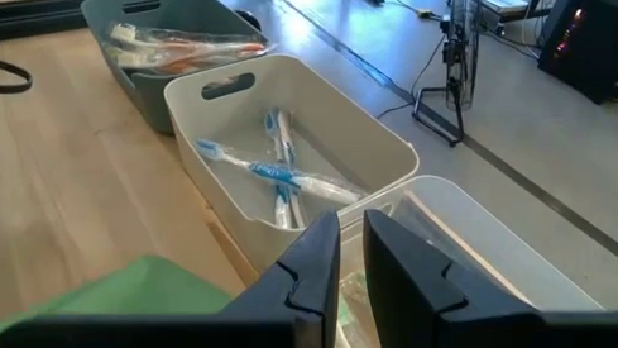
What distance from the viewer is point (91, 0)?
1.468 feet

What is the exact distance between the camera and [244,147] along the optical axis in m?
0.405

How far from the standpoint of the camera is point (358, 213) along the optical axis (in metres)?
0.264

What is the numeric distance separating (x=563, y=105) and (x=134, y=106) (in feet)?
7.900

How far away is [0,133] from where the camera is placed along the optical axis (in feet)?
1.294

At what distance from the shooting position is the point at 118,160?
1.267ft

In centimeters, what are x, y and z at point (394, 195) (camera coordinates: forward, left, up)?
(28.2, -6.0, -1.4)

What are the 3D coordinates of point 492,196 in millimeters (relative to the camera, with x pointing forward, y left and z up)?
(1625, -736, -90)

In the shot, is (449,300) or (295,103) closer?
(449,300)

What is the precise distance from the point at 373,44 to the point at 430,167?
1079 mm

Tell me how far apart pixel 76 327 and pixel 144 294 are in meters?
0.267

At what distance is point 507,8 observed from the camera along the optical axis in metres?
2.754

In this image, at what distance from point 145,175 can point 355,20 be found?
8.487 feet

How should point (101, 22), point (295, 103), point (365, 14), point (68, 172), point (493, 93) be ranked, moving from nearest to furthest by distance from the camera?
point (68, 172) → point (295, 103) → point (101, 22) → point (493, 93) → point (365, 14)

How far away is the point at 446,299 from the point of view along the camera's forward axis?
0.061 metres

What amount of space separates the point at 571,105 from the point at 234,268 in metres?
2.493

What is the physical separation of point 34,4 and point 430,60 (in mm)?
2192

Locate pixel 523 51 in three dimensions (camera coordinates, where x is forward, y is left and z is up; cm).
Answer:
(267.4, -145.2, 82.8)

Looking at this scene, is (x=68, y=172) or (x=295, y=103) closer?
(x=68, y=172)

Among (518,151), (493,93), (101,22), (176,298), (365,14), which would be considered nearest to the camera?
(176,298)

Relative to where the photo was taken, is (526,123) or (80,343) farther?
(526,123)

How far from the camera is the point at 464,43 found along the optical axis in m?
1.731

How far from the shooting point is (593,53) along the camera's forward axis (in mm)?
2231
